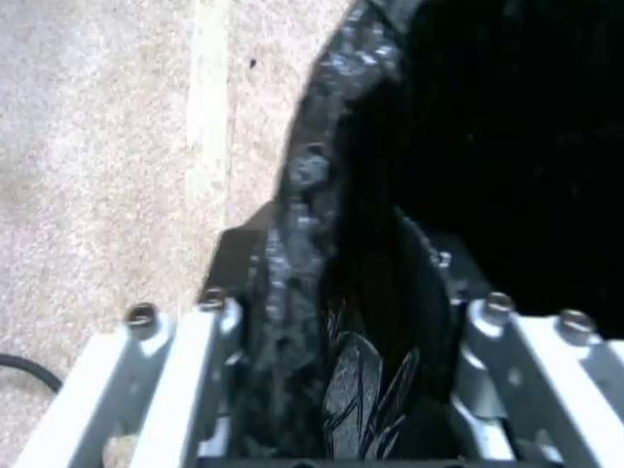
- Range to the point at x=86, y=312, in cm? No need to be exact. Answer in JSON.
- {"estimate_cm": 32}
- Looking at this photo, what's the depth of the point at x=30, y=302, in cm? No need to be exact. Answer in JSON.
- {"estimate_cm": 31}
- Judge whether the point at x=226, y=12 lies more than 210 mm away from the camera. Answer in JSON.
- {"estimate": true}
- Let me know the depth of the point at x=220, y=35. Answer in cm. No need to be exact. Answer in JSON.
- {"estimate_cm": 43}
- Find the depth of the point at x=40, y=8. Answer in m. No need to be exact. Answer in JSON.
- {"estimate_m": 0.40}
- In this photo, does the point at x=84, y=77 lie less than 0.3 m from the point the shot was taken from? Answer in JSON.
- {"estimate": false}
